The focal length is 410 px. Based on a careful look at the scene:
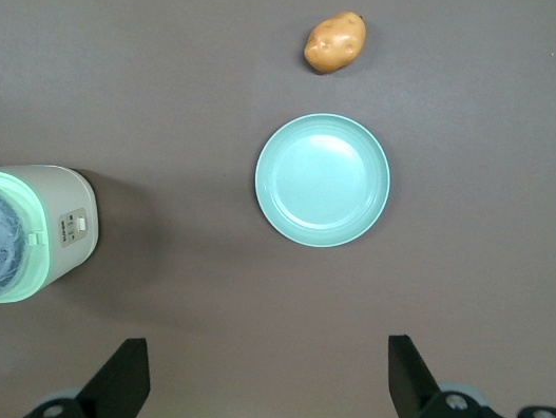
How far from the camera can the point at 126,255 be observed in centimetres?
66.3

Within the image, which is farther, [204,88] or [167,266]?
[167,266]

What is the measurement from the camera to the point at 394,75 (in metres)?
0.588

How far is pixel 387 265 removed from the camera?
2.095ft

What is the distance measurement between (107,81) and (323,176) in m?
0.357

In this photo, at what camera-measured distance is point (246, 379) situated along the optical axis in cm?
68.7

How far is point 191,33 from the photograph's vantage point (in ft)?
1.956

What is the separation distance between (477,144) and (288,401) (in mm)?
516

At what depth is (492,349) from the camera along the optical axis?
2.142 feet

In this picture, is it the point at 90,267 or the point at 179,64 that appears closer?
the point at 179,64

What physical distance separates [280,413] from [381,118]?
1.678 ft

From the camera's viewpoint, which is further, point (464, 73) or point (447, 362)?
point (447, 362)

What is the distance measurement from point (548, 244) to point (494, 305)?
0.128 m

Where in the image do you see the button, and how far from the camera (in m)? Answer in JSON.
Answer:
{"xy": [80, 224], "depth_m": 0.579}

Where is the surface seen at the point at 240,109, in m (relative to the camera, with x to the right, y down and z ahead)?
(-0.057, -0.151, 0.611)

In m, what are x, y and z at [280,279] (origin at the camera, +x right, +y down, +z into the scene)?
(0.004, 0.111, 0.654)

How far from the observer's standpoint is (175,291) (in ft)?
2.192

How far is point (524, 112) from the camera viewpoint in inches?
23.02
